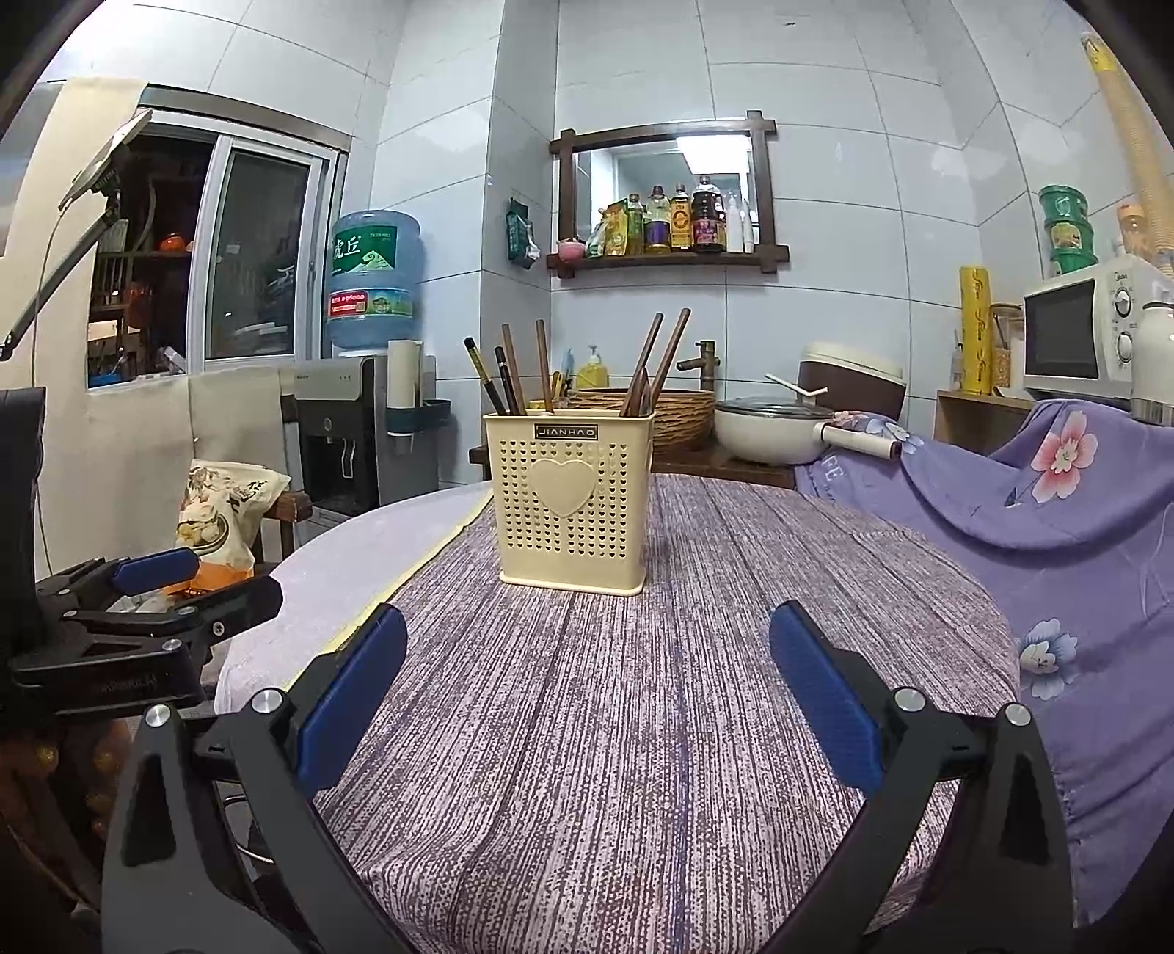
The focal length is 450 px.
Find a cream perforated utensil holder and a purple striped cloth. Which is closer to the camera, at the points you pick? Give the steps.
Cream perforated utensil holder: at (569, 472), depth ≈ 36.6 cm
Purple striped cloth: at (569, 770), depth ≈ 19.1 cm
Compare the depths: 19.1 < 36.6
Answer: purple striped cloth
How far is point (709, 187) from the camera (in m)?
1.10
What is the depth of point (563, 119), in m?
1.29
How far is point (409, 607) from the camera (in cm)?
35.0
